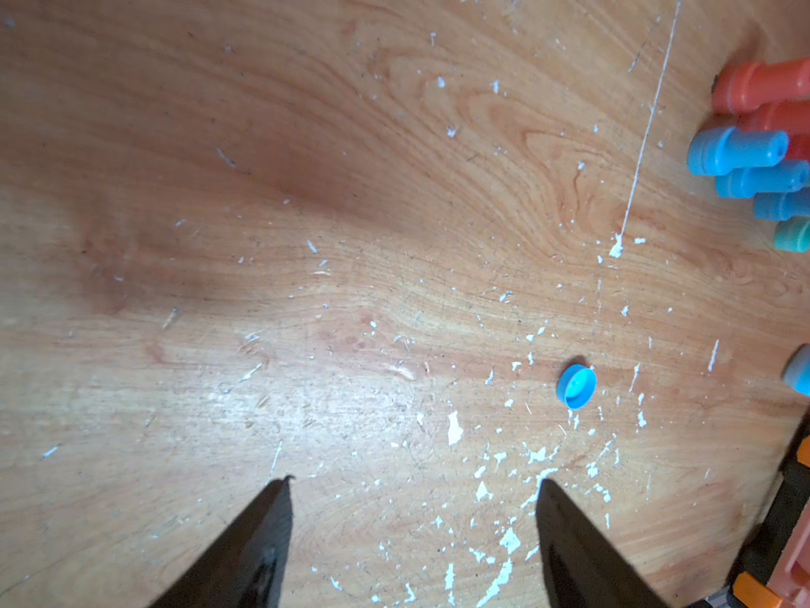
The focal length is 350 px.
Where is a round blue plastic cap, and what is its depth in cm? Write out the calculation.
Location: (578, 382)
Endpoints: (565, 404), (588, 368)
Span in pixels = √((588 − 565)² + (404 − 368)²) = 43 px
Physical span ≈ 2.6 cm
Distance from the camera = focal length × physical span / span in pixels = 350 × 2.6 / 43 = 21.2 cm
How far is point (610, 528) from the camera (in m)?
0.297
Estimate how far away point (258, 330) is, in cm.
13.6
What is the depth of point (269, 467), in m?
0.153
